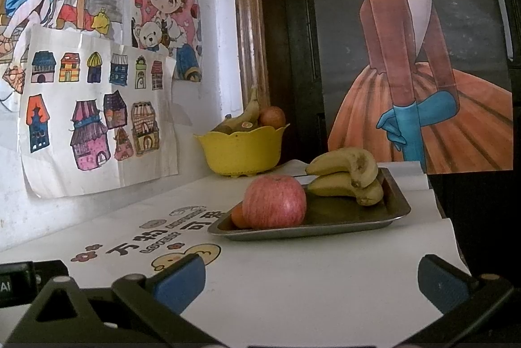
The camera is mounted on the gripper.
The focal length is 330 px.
I'd like the distance from the camera to the metal tray. Use centimetres.
31.3

closer to camera: the yellow bowl or the poster?
yellow bowl

From this vantage point, how far off is the orange? Use centimetres.
35.9

Is the red apple's width under 9cm?
Yes.

Between the red apple and the reddish fruit, which is further from where the shot was taken?
reddish fruit

